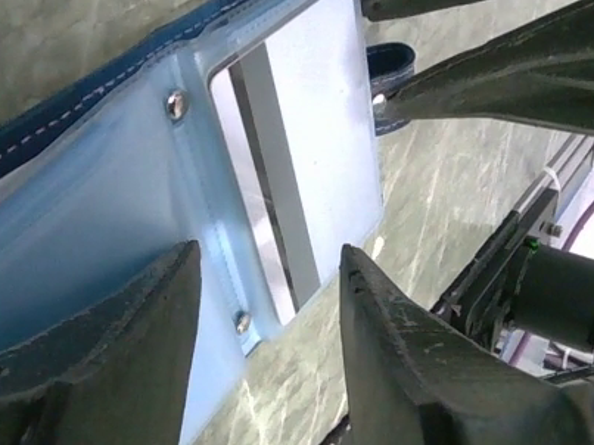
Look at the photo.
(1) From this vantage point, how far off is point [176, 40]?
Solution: 134 millimetres
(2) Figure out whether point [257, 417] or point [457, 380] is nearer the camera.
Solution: point [457, 380]
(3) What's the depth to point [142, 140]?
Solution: 127 millimetres
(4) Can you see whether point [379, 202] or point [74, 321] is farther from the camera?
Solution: point [379, 202]
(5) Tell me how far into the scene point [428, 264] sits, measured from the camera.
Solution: 322 millimetres
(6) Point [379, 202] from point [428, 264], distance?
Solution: 116 millimetres
